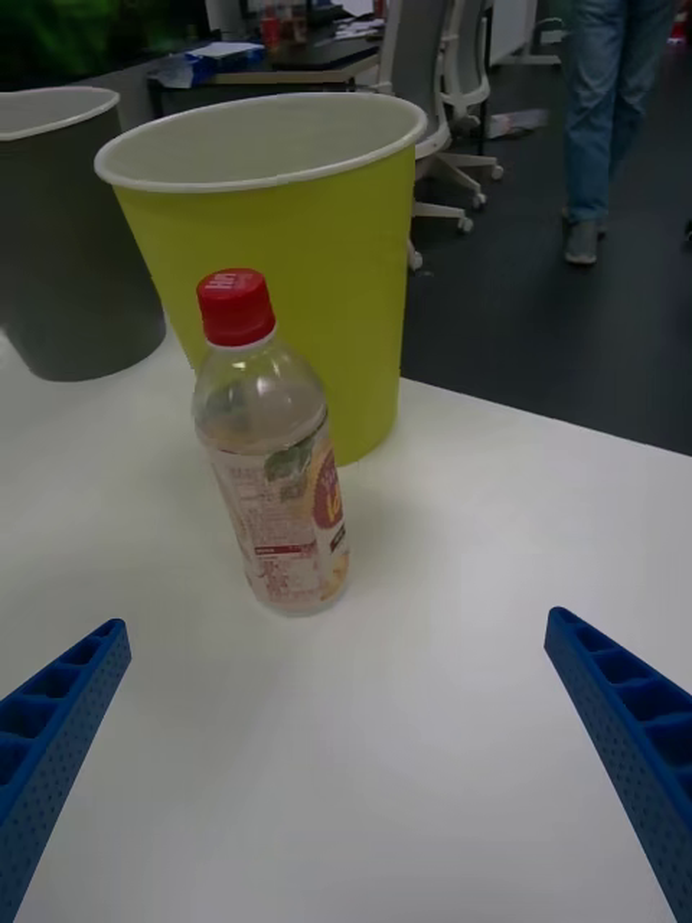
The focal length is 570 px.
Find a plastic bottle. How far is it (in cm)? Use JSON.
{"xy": [271, 447], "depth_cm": 26.4}
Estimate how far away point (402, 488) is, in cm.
43.4
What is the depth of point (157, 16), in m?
1.799
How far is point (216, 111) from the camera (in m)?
0.423
